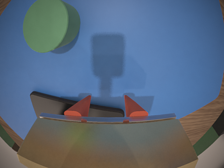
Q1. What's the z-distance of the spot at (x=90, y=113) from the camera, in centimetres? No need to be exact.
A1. approximately 14 centimetres

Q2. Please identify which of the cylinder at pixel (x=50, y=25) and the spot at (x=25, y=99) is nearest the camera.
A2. the cylinder at pixel (x=50, y=25)

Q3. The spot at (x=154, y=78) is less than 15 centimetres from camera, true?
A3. yes

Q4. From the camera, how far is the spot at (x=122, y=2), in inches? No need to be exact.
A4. approximately 3 inches

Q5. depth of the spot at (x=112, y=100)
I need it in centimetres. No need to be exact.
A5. approximately 14 centimetres

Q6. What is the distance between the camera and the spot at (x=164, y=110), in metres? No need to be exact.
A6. approximately 0.15 metres

